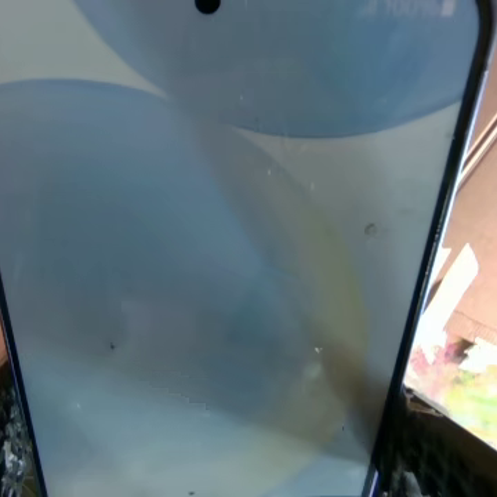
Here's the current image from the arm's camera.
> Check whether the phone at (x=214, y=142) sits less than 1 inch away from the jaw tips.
No
